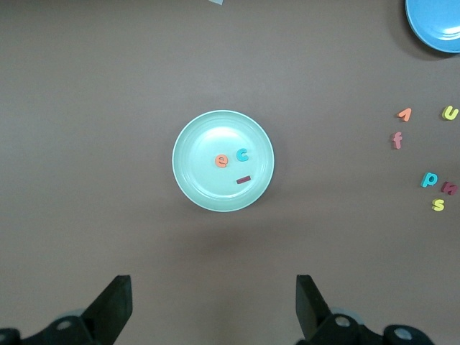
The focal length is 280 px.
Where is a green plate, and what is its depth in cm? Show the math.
Location: (223, 152)
Edge pixels: (177, 183), (268, 138)
Span in the image = sqrt((268 - 177)^2 + (183 - 138)^2) = 102 px
Real span: about 19.6 cm
Depth = focal length * real span / span in the image = 280 * 19.6 / 102 = 53.8 cm
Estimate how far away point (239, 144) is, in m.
0.55
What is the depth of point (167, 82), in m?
0.54
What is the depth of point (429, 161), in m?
0.56
